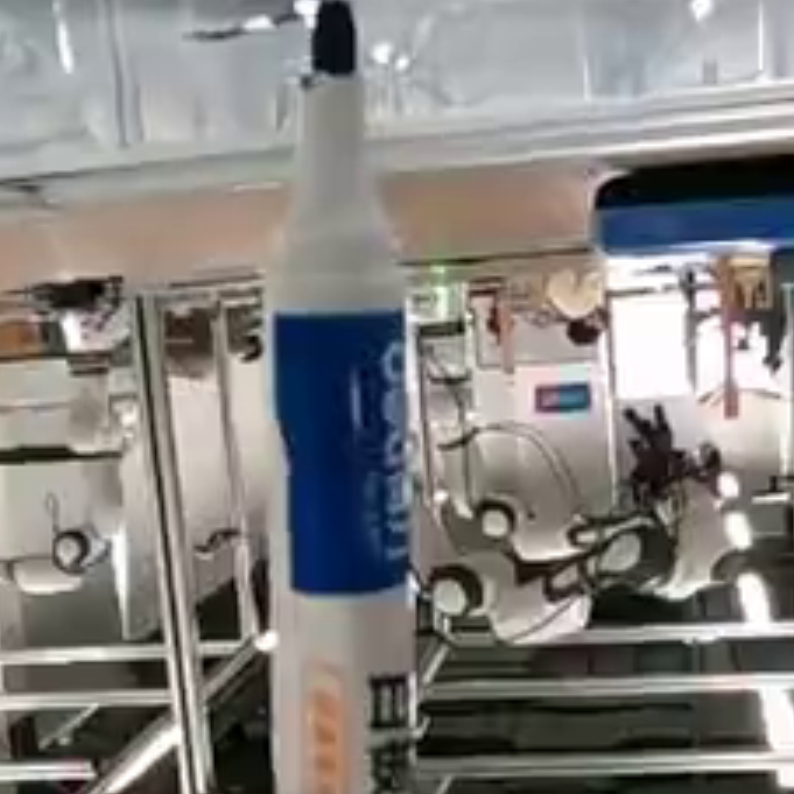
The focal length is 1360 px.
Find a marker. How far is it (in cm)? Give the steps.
Pixel: (337, 281)
Endpoints: (279, 628), (412, 626)
Span in pixels = √((412 - 279)² + (628 - 626)²) = 133 px
Physical span ≈ 1.3 cm
Distance = focal length × physical span / span in pixels = 1360 × 1.3 / 133 = 13.3 cm
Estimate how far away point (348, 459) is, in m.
0.13
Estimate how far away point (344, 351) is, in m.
0.12
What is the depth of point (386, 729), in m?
0.13
